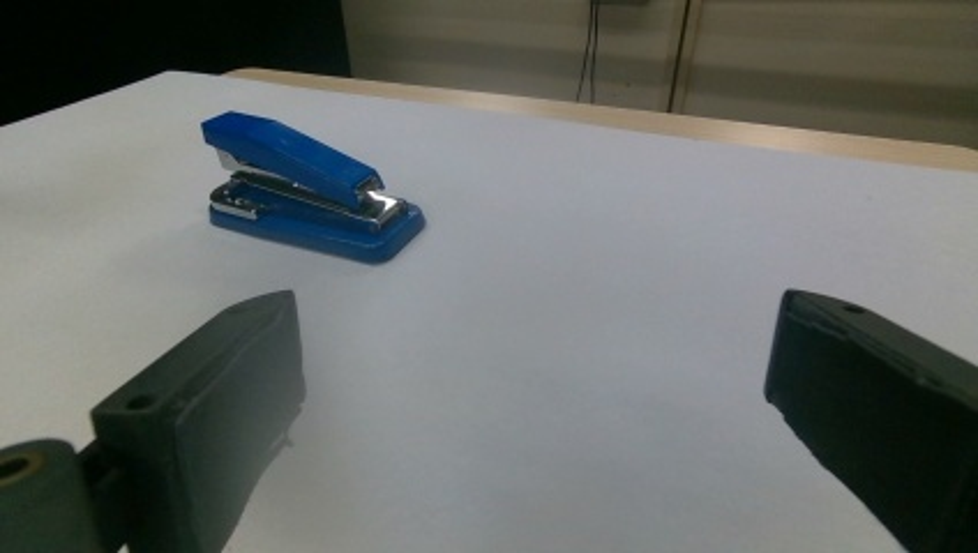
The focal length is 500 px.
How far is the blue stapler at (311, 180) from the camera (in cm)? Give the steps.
Physical size ≈ 5.6 cm
Opposite edges: (295, 243), (320, 145)
Size in pixels = sqrt((320 - 295)^2 + (243 - 145)^2) = 101 px
Depth = focal length * physical size / size in pixels = 500 * 5.6 / 101 = 27.7 cm
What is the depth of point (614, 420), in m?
0.182
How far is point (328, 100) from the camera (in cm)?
47.6
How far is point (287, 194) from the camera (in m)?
0.283
